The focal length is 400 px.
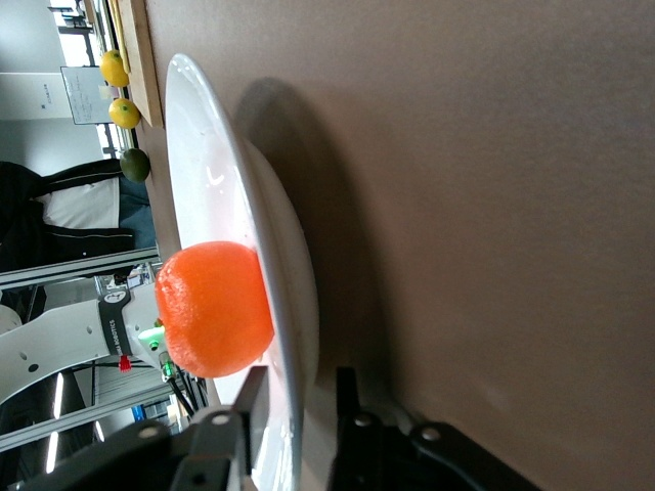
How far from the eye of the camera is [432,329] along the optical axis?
4.19 inches

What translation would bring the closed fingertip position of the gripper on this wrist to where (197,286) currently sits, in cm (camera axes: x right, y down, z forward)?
(-5.3, -4.1, 2.6)

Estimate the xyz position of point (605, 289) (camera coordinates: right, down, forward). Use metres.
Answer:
(0.045, 0.007, 0.064)

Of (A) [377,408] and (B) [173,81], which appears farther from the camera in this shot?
(B) [173,81]

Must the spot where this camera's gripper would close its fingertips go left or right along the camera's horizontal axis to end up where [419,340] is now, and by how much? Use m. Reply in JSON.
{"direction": "right", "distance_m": 0.036}

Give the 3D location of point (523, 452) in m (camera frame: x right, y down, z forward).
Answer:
(0.042, 0.045, 0.086)

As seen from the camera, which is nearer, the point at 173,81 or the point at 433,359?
the point at 433,359

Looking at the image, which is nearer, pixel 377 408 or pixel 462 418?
pixel 462 418

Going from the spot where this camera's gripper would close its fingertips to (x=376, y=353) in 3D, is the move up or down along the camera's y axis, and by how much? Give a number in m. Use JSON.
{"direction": "up", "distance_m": 0.023}

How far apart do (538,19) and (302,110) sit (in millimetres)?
99

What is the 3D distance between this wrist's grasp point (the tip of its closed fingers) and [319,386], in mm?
30

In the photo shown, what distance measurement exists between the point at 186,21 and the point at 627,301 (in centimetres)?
34.5

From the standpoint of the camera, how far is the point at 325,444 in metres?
0.201

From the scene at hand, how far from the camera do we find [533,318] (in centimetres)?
7.8

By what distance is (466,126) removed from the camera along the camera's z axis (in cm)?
8.3

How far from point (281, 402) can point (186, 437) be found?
0.100m

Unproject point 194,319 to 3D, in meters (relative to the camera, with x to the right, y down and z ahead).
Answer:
(-0.064, 0.034, 0.186)

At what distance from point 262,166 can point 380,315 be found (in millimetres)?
68

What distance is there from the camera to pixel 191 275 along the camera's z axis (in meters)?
0.193

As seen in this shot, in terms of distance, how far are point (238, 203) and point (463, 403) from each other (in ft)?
0.576

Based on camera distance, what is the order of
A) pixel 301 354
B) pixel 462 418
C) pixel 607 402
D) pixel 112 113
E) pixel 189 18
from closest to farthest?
pixel 607 402 → pixel 462 418 → pixel 301 354 → pixel 189 18 → pixel 112 113

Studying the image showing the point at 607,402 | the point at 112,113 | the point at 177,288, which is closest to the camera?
the point at 607,402

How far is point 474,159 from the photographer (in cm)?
8.3

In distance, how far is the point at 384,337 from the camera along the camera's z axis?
130mm

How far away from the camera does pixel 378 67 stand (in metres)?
0.106

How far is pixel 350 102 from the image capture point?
0.398ft
